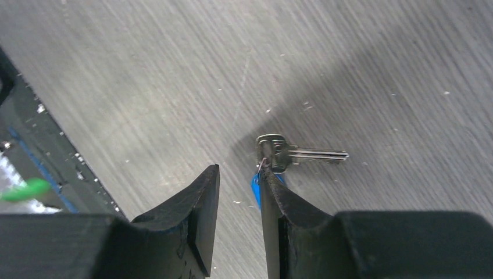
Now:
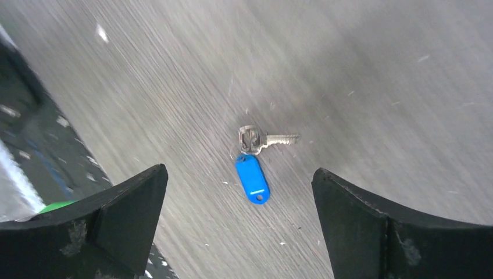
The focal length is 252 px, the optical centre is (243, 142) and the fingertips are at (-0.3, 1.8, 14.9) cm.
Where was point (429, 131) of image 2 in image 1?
out of view
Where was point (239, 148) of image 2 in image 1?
[257, 162]
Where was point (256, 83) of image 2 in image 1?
[283, 71]
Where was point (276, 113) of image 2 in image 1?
[312, 116]
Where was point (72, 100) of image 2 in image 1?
[48, 84]
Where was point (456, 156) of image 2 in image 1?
out of view
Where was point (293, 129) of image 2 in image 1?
[337, 142]
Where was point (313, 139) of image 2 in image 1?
[368, 160]
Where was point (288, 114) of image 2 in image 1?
[331, 119]
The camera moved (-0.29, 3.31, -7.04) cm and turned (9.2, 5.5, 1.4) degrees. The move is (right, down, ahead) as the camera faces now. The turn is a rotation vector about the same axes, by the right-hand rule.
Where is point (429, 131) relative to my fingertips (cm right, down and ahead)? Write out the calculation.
In image 1: out of view, so can't triangulate
Estimated depth ≈ 18.7 cm
Right of the camera ≈ 14.0 cm
Down from the camera ≈ -0.9 cm
From the fingertips = (right, down, depth) - fingertips = (14.0, -0.9, 18.7) - (-0.3, 1.8, 14.9) = (14.3, -2.7, 3.8) cm
Would the fingertips close on that exact spot? no
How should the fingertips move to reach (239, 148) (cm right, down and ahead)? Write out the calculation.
In image 1: (257, 162)
Lens distortion: small
With the camera's turn undone = (257, 162) rotated by (-9.2, -5.5, -1.4) degrees = (234, 204)
Parallax in y = 204 - 148 = 56 px
Pixels from centre = 204 - 142 = 62 px
Depth = (focal length · move down - pixels from centre · move ahead) / parallax = (252 · 3.31 - 62 · (-7.04)) / 56 = (834.12 - (-436.48)) / 56 = 1270.6 / 56 = 22.7 cm
Right of the camera = (x - centre x) · depth / focal length = (239 - 243) · 22.7 / 252 = -0.4 cm
Down from the camera = (y - centre y) · depth / focal length = (148 - 142) · 22.7 / 252 = 0.5 cm
From the fingertips = (right, down, depth) - fingertips = (-0.4, 0.5, 22.7) - (-0.3, 1.8, 14.9) = (-0.1, -1.3, 7.8) cm
Would the fingertips close on that exact spot? no
